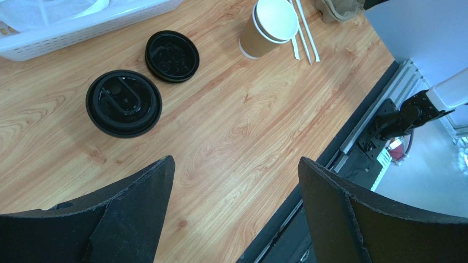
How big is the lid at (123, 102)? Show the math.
True span ≈ 8.4 cm
Edges: (123, 70), (123, 137)
Span in the image = 137 - 70 = 67 px
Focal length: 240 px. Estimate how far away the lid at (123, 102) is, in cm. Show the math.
Distance = focal length · true span / span in the image = 240 · 8.4 / 67 = 30.1 cm
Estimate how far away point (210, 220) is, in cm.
40.7
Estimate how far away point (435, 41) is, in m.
0.695
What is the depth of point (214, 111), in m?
0.448
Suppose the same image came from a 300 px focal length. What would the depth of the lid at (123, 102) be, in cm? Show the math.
Distance = focal length · true span / span in the image = 300 · 8.4 / 67 = 37.6 cm
